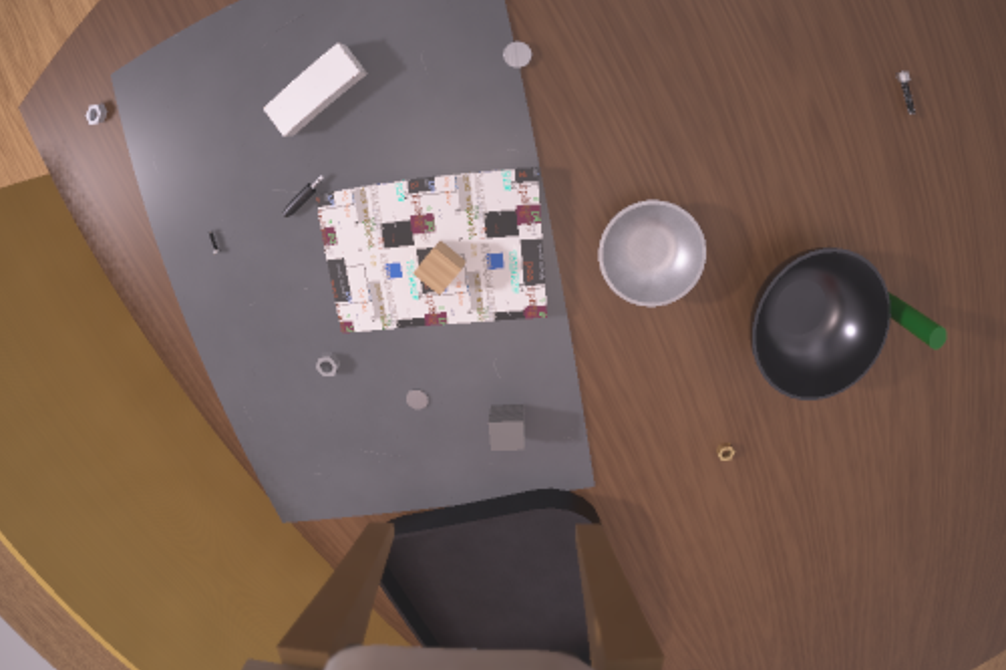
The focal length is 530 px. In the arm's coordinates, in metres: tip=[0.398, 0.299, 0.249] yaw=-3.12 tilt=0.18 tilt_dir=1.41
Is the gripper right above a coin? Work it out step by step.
Coin: pixel (518, 55)
Where the gripper would land: (519, 256)
Gap right in the picture: about -0.002 m
Gap up in the picture: about 0.159 m
Picture right, in the arm's axes = (cos(yaw), sin(yaw)) = (cos(-3.12), sin(-3.12)) = (-1.000, -0.022)
Picture up, in the arm's axes = (-sin(yaw), cos(yaw)) = (0.022, -1.000)
Move = gap right * picture right + gap up * picture up = -0.002 * (-1.000, -0.022) + 0.159 * (0.022, -1.000) = (0.005, -0.159) m
New position = tip + move = (0.398, 0.299) + (0.005, -0.159) = (0.403, 0.140) m
Length of the move = sqrt(0.005^2 + (-0.159)^2) = 0.159 m
Lined up (within 0.02 m)? 0.159 >= 0.02, so no
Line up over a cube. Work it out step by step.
Cube: pixel (439, 268)
Where the gripper would land: (519, 256)
Gap right in the picture: about -0.059 m
Gap up in the picture: about -0.003 m
Picture right, in the arm's axes = (cos(yaw), sin(yaw)) = (cos(-3.12), sin(-3.12)) = (-1.000, -0.022)
Picture up, in the arm's axes = (-sin(yaw), cos(yaw)) = (0.022, -1.000)
Move = gap right * picture right + gap up * picture up = -0.059 * (-1.000, -0.022) + (-0.003) * (0.022, -1.000) = (0.059, 0.004) m
New position = tip + move = (0.398, 0.299) + (0.059, 0.004) = (0.457, 0.303) m
Length of the move = sqrt(0.059^2 + 0.004^2) = 0.059 m
Already lined up (within 0.02 m)? 0.059 >= 0.02, so no
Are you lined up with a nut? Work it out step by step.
Nut: pixel (324, 369)
Where the gripper would land: (519, 256)
Gap right in the picture: about -0.180 m
Gap up in the picture: about -0.104 m
Picture right, in the arm's axes = (cos(yaw), sin(yaw)) = (cos(-3.12), sin(-3.12)) = (-1.000, -0.022)
Picture up, in the arm's axes = (-sin(yaw), cos(yaw)) = (0.022, -1.000)
Move = gap right * picture right + gap up * picture up = -0.180 * (-1.000, -0.022) + (-0.104) * (0.022, -1.000) = (0.178, 0.108) m
New position = tip + move = (0.398, 0.299) + (0.178, 0.108) = (0.576, 0.407) m
Length of the move = sqrt(0.178^2 + 0.108^2) = 0.208 m
Lined up (within 0.02 m)? 0.208 >= 0.02, so no
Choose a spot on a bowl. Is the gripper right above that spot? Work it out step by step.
Bowl: pixel (652, 252)
Where the gripper would land: (519, 256)
Gap right in the picture: about 0.108 m
Gap up in the picture: about 0.004 m
Picture right, in the arm's axes = (cos(yaw), sin(yaw)) = (cos(-3.12), sin(-3.12)) = (-1.000, -0.022)
Picture up, in the arm's axes = (-sin(yaw), cos(yaw)) = (0.022, -1.000)
Move = gap right * picture right + gap up * picture up = 0.108 * (-1.000, -0.022) + 0.004 * (0.022, -1.000) = (-0.108, -0.006) m
New position = tip + move = (0.398, 0.299) + (-0.108, -0.006) = (0.290, 0.293) m
Length of the move = sqrt((-0.108)^2 + (-0.006)^2) = 0.108 m
Lined up (within 0.02 m)? 0.108 >= 0.02, so no
